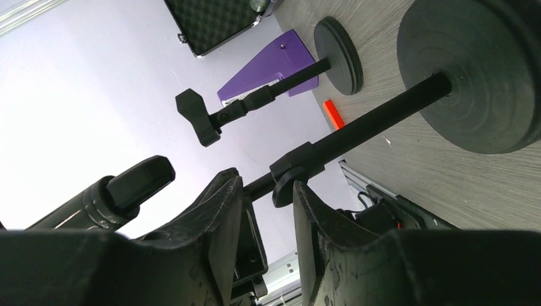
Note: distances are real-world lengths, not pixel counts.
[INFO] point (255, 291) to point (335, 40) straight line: 28 centimetres.
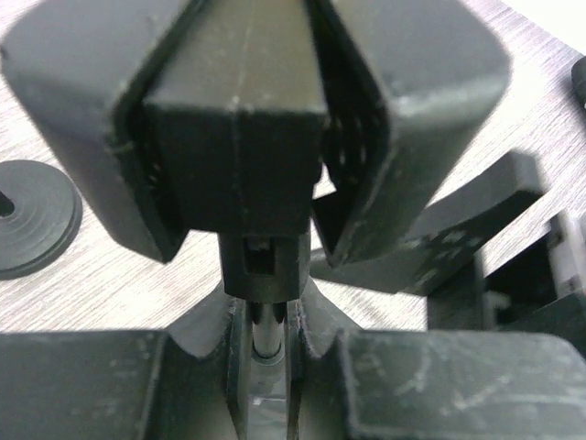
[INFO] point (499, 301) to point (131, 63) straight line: 18 centimetres.
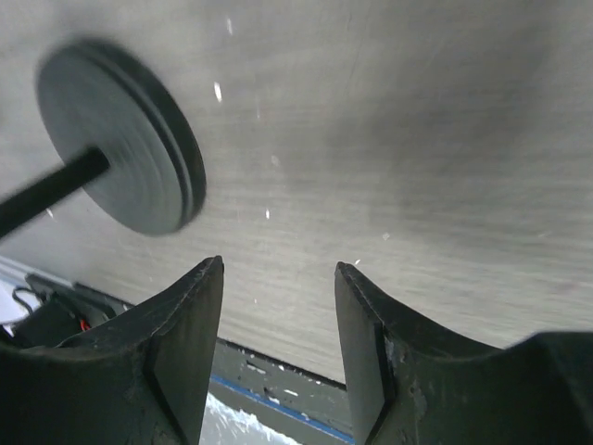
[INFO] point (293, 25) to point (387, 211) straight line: 8 centimetres.
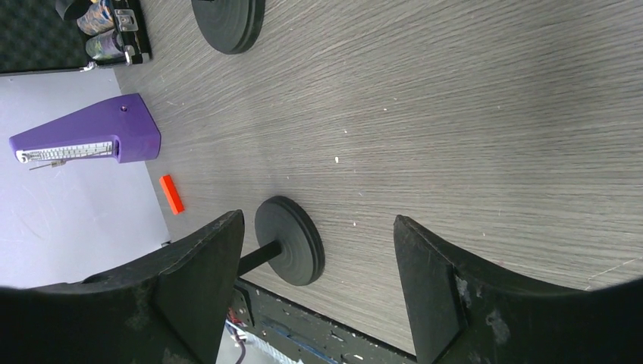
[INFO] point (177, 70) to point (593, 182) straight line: 48 centimetres.
